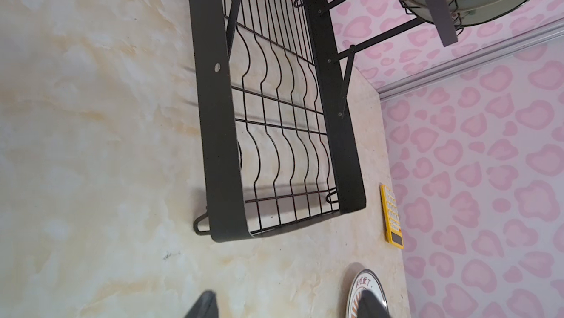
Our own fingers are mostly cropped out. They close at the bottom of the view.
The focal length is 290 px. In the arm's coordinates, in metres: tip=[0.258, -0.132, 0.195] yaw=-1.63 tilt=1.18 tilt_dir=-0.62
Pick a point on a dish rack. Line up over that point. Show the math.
Dish rack: pixel (280, 157)
Going straight down, the gripper lands at: (67, 299)
Gap right in the picture: about 0.213 m
Gap up in the picture: about 0.163 m
Picture right, in the arm's axes = (cos(yaw), sin(yaw)) = (cos(-1.63), sin(-1.63)) = (-0.059, -0.998)
Picture up, in the arm's axes = (-sin(yaw), cos(yaw)) = (0.998, -0.059)
Move = gap right * picture right + gap up * picture up = 0.213 * (-0.059, -0.998) + 0.163 * (0.998, -0.059) = (0.150, -0.222) m
New position = tip + move = (0.258, -0.132) + (0.150, -0.222) = (0.408, -0.354) m
Length of the move = sqrt(0.150^2 + (-0.222)^2) = 0.268 m
Lined up already (within 0.02 m)? 0.268 >= 0.02, so no
